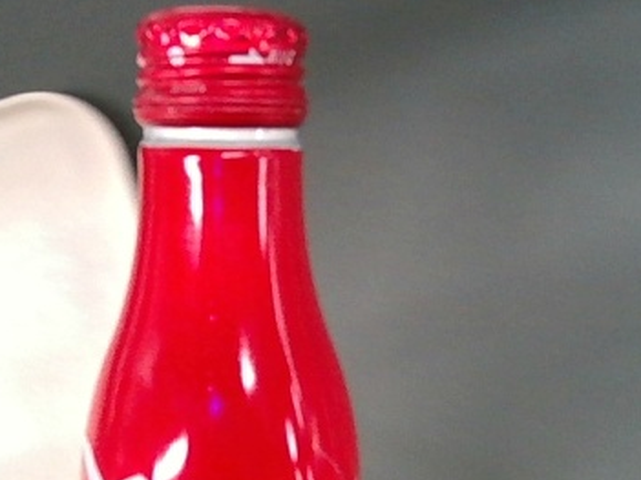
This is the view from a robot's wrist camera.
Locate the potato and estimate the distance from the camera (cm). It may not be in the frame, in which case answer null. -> null
